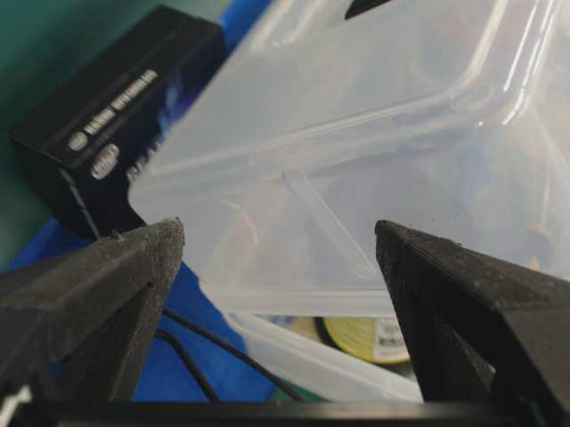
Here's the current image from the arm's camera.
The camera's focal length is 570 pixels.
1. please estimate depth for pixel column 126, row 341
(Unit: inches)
5.2
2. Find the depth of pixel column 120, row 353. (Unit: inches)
5.1
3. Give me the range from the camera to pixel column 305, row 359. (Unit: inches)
10.4
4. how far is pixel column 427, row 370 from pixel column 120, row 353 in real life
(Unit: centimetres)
7.0
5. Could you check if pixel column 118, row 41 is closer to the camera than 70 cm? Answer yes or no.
yes
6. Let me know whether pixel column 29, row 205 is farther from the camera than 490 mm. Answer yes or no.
no
